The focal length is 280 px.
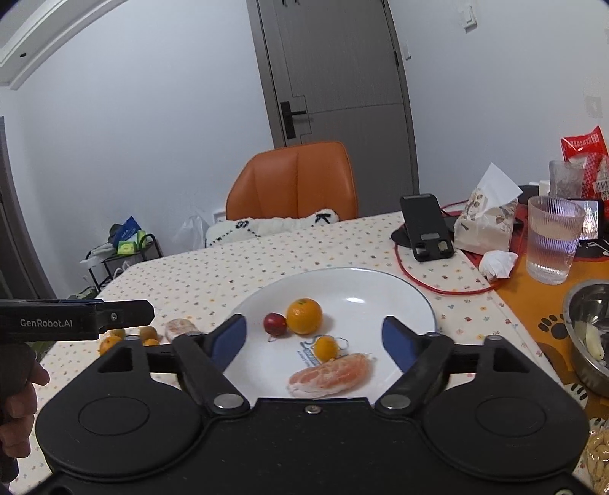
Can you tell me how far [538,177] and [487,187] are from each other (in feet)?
1.688

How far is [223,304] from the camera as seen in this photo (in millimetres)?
393

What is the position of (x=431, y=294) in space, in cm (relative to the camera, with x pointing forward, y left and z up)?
(32.3, -14.4, -5.3)

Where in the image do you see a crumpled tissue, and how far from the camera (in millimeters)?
[497, 265], 297 millimeters

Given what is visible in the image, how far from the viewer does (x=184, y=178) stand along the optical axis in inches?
68.47

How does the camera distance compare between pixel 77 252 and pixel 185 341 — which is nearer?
pixel 185 341

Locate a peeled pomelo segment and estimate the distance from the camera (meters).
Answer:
(331, 375), 0.214 meters

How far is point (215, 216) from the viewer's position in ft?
6.033

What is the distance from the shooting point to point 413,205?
0.437 m

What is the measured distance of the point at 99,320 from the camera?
0.144 m

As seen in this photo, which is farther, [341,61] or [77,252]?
[77,252]

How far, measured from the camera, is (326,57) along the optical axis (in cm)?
145.7

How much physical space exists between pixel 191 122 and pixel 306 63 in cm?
82.8

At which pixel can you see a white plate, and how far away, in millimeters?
(362, 305), 315 millimeters

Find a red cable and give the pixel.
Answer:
(438, 291)

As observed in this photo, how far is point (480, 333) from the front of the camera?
244 mm

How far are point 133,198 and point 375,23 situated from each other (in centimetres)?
207.2

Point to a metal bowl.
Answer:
(588, 335)

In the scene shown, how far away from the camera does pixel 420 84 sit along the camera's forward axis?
1.342 meters

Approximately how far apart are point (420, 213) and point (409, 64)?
58.62 inches

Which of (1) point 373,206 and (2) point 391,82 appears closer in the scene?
(2) point 391,82

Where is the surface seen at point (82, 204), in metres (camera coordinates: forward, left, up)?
(1.734, 1.891, 0.384)

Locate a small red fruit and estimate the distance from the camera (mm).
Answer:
(275, 324), 294 mm
